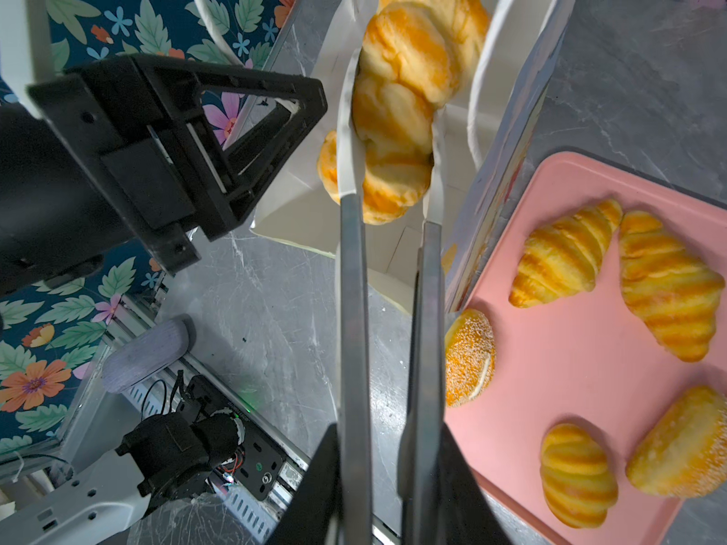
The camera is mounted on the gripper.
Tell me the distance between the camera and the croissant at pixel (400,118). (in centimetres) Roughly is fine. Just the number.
13
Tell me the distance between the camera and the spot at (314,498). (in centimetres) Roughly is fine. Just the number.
6
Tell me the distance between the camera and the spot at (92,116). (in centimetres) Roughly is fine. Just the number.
10
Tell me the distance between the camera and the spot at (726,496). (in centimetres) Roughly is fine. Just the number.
29
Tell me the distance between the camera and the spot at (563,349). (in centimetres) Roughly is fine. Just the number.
34
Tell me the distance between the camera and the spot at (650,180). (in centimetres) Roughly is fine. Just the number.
33
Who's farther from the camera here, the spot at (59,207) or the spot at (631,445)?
spot at (631,445)
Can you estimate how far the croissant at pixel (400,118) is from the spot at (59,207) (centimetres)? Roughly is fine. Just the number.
13
